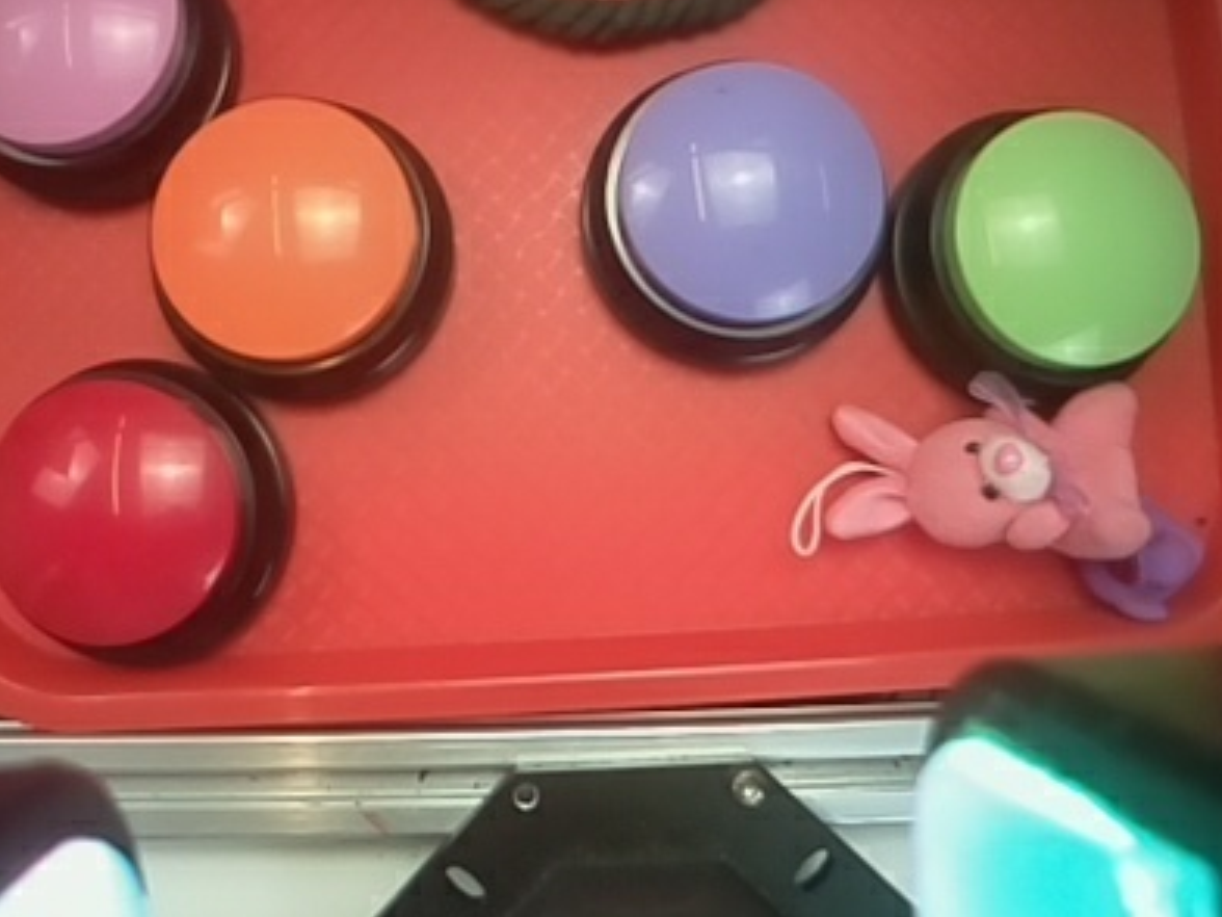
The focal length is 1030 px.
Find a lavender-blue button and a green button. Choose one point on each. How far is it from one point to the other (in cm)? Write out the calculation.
Lavender-blue button: pixel (752, 191), depth ~ 27.2 cm
Green button: pixel (1077, 238), depth ~ 26.8 cm
Offset across the image ~ 8.7 cm
Depth offset = 27.2 - 26.8 = 0.4 cm
Straight-line distance = sqrt(offset across the image**2 + depth offset**2) = sqrt(8.7**2 + 0.4**2) = 8.7 cm
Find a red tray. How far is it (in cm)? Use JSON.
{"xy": [534, 634], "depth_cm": 29.2}
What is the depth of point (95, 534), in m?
0.27
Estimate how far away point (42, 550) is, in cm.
27.0
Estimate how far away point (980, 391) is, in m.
0.29
